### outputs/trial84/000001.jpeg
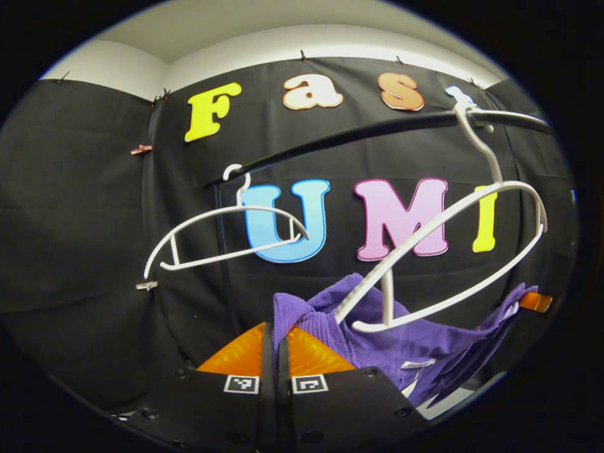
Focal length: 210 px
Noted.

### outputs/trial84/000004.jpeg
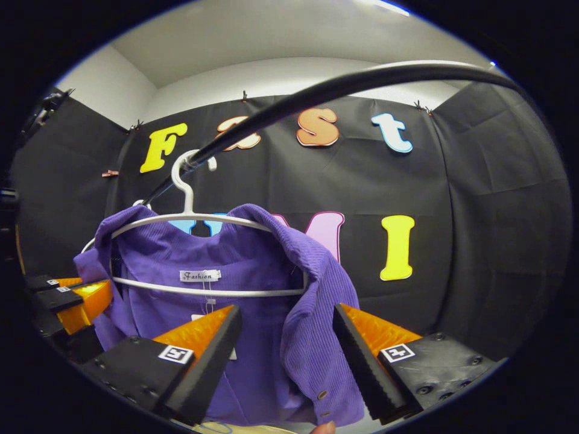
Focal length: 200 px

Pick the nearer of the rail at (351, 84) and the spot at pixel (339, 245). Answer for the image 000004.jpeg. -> The rail at (351, 84).
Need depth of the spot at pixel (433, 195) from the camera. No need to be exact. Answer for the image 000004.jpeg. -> 0.75m.
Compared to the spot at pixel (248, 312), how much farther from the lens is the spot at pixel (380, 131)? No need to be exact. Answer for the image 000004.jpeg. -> 0.64m.
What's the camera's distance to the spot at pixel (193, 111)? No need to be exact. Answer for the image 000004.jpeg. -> 0.85m.
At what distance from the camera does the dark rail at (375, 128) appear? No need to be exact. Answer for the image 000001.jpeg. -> 0.19m.
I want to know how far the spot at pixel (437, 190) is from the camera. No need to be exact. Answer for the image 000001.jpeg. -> 0.58m.
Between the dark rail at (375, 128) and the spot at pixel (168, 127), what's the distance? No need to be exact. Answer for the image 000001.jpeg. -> 0.99m.
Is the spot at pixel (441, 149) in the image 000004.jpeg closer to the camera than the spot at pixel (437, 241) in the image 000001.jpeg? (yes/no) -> No.
